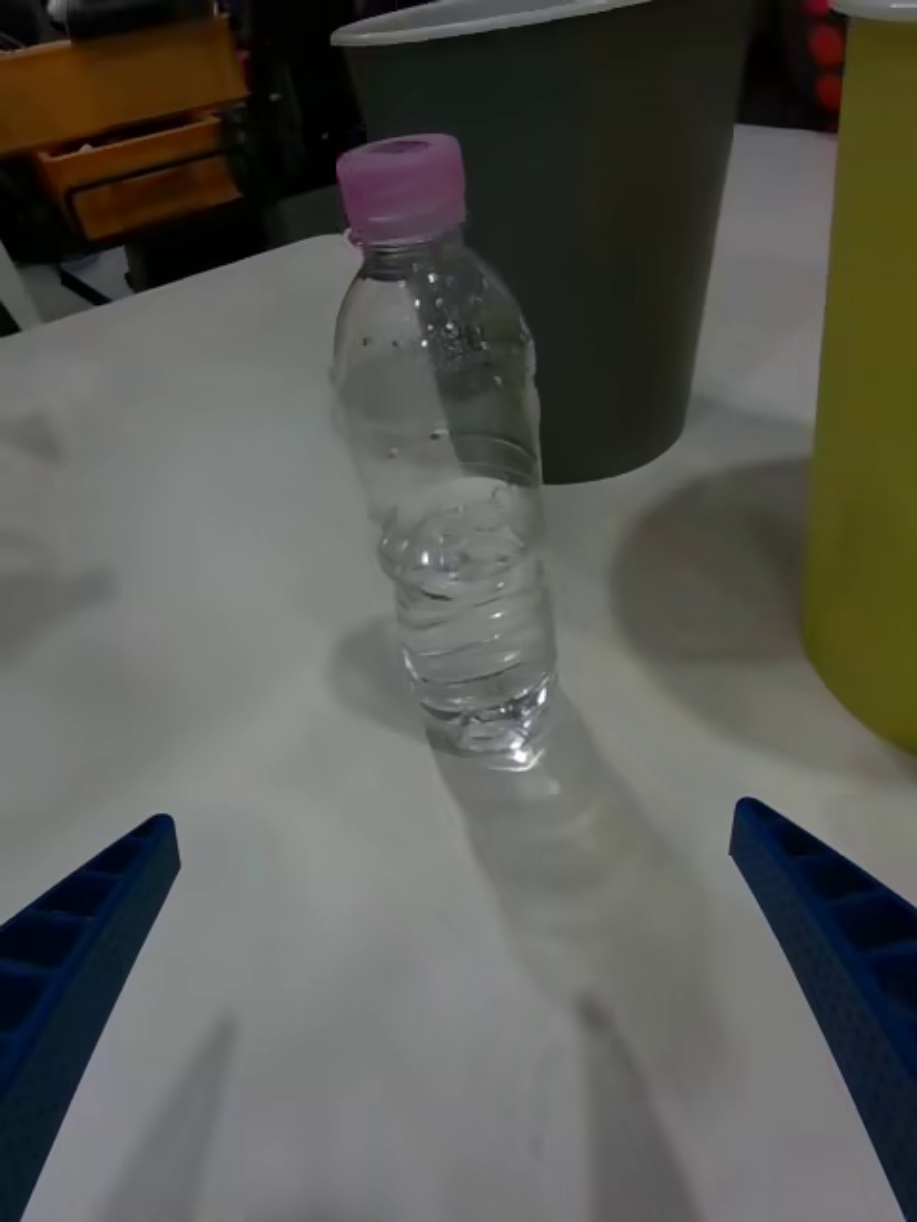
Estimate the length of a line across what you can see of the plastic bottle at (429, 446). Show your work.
Physical span ≈ 5.9 cm
Edge pixels: (351, 452), (536, 438)
Apparent span = sqrt((536 - 351)^2 + (452 - 438)^2) = 186 px
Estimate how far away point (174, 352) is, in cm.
71.6
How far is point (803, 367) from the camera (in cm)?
51.6
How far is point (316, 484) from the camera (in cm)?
49.5
